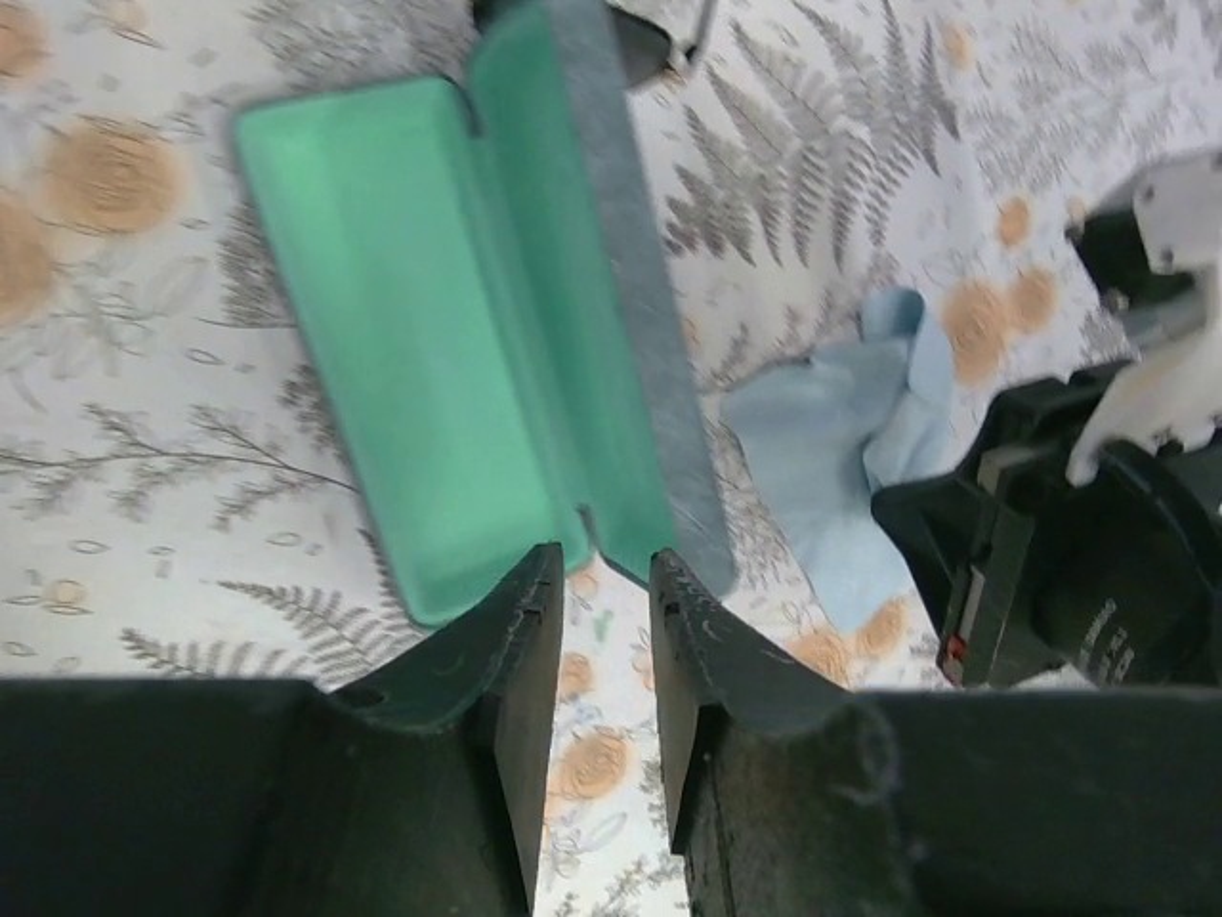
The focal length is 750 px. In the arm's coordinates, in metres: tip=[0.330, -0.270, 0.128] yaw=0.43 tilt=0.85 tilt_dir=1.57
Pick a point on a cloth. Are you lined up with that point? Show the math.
Cloth: at (833, 449)
Going straight down, the gripper lands at: (462, 485)
Offset right in the image ≈ 0.159 m
Offset up in the image ≈ 0.008 m
Image right, in the arm's axes = (cos(yaw), sin(yaw)) = (cos(0.43), sin(0.43)) = (0.909, 0.417)
Image up, in the arm's axes = (-sin(yaw), cos(yaw)) = (-0.417, 0.909)
Move = offset right × image right + offset up × image up = 0.159 × (0.909, 0.417) + 0.008 × (-0.417, 0.909) = (0.141, 0.074) m
Target = tip + move = (0.330, -0.270) + (0.141, 0.074) = (0.471, -0.196) m
Length of the move = √(0.141² + 0.074²) = 0.159 m
Lined up (within 0.02 m)? 0.159 ≥ 0.02, so no
